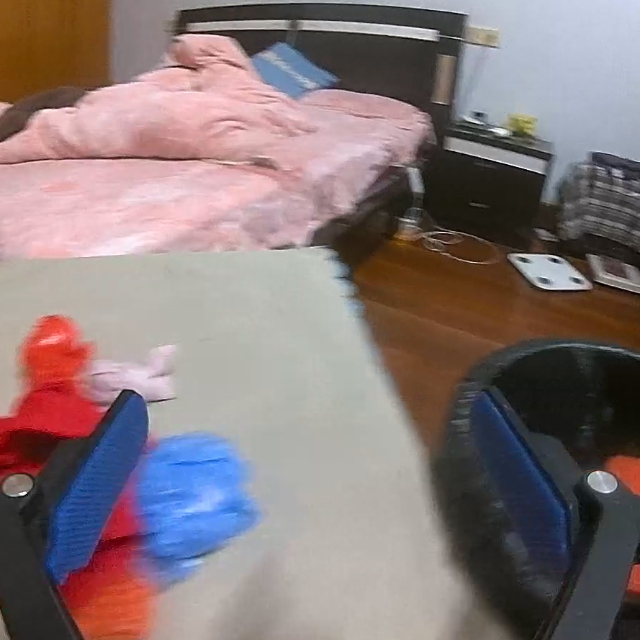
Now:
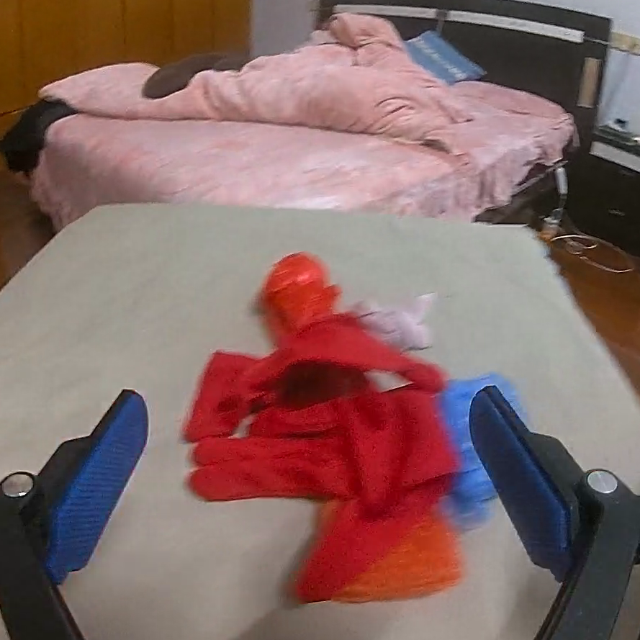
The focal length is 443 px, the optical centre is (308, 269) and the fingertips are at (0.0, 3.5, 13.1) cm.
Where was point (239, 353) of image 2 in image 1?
out of view
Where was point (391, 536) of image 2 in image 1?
[88, 590]
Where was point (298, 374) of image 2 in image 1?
[22, 439]
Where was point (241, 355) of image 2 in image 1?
out of view
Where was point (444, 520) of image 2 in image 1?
[136, 577]
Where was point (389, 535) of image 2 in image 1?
[87, 590]
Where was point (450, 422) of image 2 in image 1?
[144, 484]
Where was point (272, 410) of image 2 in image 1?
[11, 471]
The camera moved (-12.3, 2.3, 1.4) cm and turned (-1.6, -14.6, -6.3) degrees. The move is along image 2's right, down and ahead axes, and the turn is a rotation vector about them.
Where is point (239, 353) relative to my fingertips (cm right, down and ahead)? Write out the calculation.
Same point in image 1: out of view, so can't triangulate
Depth by eye ≈ 30.2 cm
Right of the camera = (x - centre x) · depth / focal length = (239 - 308) · 30.2 / 443 = -4.7 cm
Down from the camera = (y - centre y) · depth / focal length = (353 - 269) · 30.2 / 443 = 5.7 cm
Offset = (right, down, depth) - fingertips = (-4.7, 5.7, 30.2) - (0.0, 3.5, 13.1) = (-4.7, 2.2, 17.1) cm
Would the fingertips close on that exact spot? no
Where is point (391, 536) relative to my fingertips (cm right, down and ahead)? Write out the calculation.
Same point in image 1: (88, 590)
Lens distortion: too large to triangulate
Depth by eye ≈ 17.3 cm
Right of the camera ≈ 3.8 cm
Down from the camera ≈ 12.2 cm
Offset = (right, down, depth) - fingertips = (3.8, 12.2, 17.3) - (0.0, 3.5, 13.1) = (3.8, 8.7, 4.2) cm
Would the fingertips close on that exact spot? no
